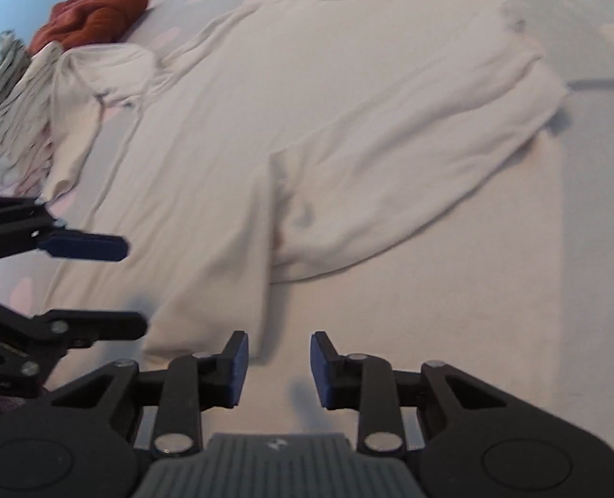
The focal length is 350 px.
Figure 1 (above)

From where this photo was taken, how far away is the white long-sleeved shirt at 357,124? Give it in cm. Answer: The depth is 27.7 cm.
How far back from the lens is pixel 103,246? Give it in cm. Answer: Its depth is about 19.7 cm.
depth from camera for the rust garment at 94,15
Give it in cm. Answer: Roughly 48.7 cm.
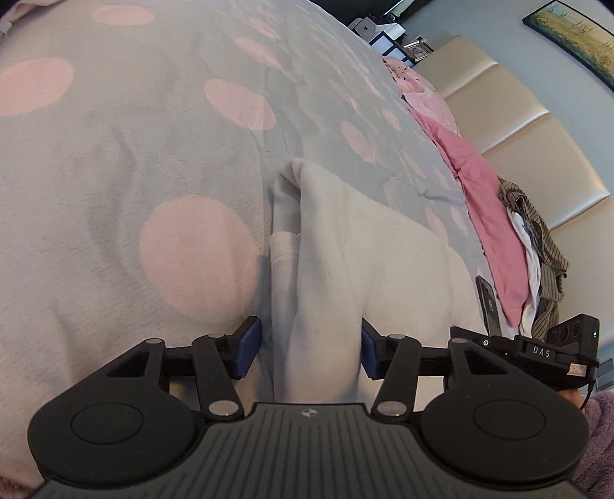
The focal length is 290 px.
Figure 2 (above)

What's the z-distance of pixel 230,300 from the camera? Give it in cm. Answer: Estimated at 14.1 cm.
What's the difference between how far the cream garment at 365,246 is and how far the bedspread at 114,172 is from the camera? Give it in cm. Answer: Just about 5.7 cm.
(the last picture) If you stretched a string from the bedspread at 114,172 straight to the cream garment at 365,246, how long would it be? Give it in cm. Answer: Around 15.7 cm.
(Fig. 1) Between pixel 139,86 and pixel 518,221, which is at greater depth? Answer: Pixel 139,86, I'd say.
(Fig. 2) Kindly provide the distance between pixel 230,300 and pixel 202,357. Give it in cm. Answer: Roughly 6.0 cm.
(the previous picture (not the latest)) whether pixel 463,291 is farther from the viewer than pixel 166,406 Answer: yes
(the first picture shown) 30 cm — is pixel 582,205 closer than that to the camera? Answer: yes
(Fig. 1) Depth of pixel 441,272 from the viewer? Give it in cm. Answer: It's 20.7 cm away.
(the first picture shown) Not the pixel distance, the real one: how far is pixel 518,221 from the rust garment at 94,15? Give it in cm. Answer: About 74.7 cm apart.
